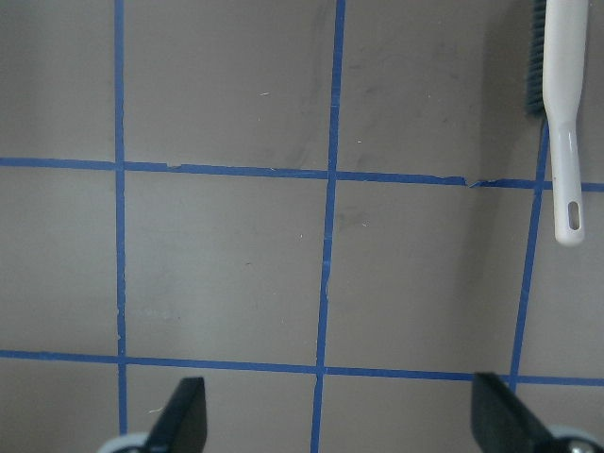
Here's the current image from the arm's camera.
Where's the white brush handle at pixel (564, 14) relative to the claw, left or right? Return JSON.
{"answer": "right"}
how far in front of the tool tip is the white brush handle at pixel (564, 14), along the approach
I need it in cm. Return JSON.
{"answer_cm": 28.7}
